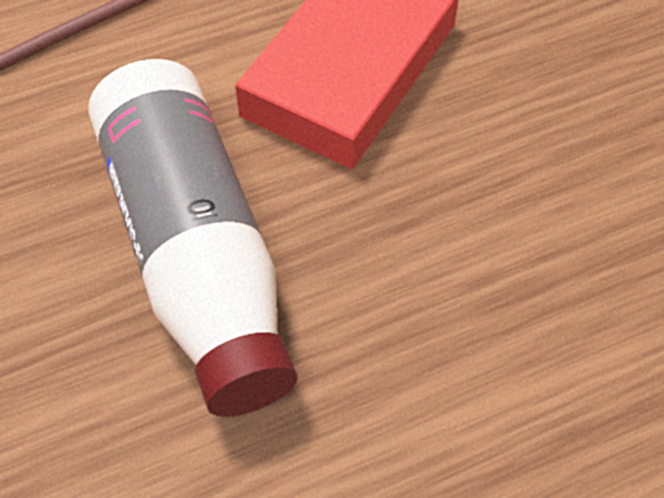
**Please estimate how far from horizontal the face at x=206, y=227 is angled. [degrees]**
Approximately 9 deg.

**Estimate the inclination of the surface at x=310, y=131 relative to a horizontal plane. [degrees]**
Approximately 90 deg.

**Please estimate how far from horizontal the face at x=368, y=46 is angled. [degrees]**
Approximately 0 deg.

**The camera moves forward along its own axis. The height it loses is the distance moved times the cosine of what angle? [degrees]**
Approximately 31 deg.

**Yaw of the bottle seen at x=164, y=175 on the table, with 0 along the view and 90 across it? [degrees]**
Approximately 21 deg.

